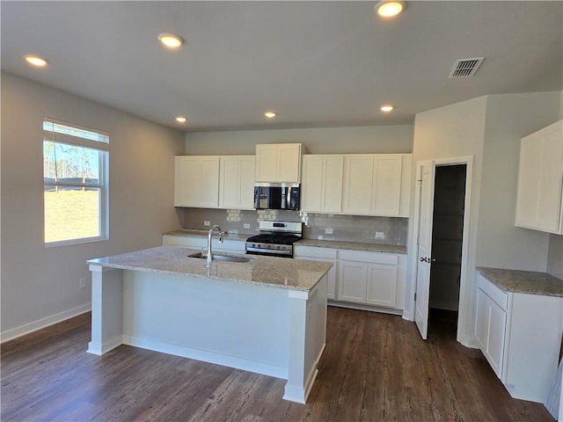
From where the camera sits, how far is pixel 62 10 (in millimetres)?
1917

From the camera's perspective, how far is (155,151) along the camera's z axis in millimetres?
4980

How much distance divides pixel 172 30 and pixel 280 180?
114 inches

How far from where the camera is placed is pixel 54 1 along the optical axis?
1819mm

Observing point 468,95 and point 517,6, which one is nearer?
point 517,6

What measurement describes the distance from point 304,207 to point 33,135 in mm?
3419

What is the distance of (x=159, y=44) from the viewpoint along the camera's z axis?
228 cm

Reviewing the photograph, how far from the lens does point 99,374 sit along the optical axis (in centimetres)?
260

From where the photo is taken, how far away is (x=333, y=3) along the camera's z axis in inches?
68.6

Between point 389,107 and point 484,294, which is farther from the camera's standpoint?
point 389,107

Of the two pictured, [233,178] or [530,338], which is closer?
[530,338]

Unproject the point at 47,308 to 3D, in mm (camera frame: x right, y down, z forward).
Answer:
(-2636, 1097, 3475)

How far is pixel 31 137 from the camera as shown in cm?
322

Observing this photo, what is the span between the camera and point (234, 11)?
1.85m

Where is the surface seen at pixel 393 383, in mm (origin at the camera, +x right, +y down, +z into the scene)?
(953, 1469, 2617)

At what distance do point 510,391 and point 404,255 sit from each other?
6.05 ft

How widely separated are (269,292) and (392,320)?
2.23 metres

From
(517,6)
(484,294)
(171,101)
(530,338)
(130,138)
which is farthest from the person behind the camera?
(130,138)

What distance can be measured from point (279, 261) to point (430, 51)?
7.14 feet

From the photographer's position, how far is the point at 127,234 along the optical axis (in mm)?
4492

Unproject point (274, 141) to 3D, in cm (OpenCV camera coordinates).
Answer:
(-11, -117, 520)

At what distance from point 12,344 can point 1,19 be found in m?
2.88

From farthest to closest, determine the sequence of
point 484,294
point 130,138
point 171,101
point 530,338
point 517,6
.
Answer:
1. point 130,138
2. point 171,101
3. point 484,294
4. point 530,338
5. point 517,6
